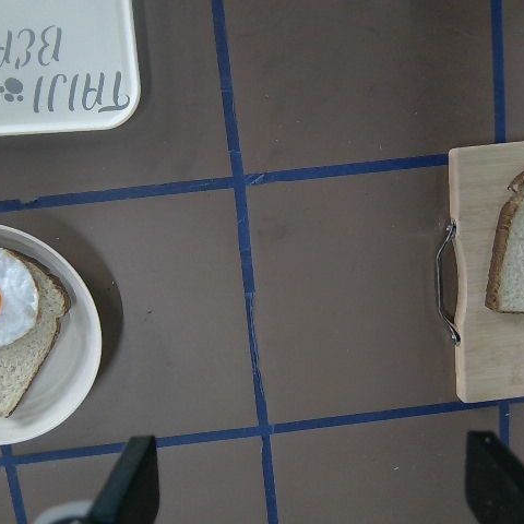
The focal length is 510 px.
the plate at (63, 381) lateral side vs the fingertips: Left
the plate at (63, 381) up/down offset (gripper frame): 8.4cm down
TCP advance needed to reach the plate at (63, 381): 29.4cm
